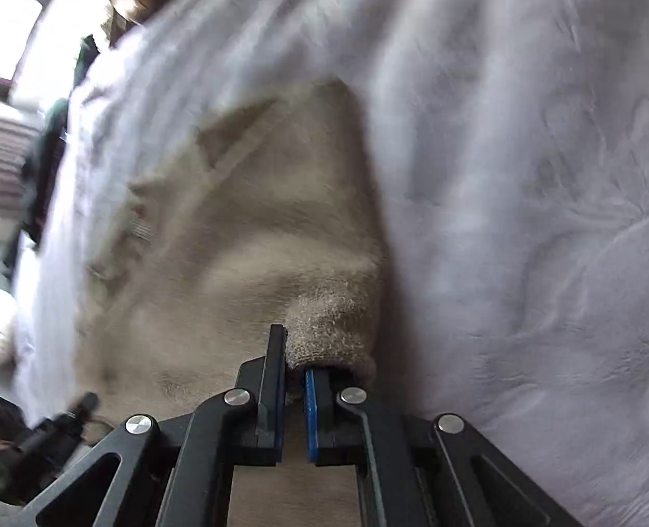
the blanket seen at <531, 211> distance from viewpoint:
102 millimetres
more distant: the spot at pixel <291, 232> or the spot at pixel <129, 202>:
the spot at pixel <129, 202>
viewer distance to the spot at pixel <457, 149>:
121 millimetres
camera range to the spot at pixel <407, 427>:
69 millimetres
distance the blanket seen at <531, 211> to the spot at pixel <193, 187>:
194 millimetres
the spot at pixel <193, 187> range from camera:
195 millimetres
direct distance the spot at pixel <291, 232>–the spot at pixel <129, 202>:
184 millimetres
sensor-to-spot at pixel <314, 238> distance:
145 millimetres
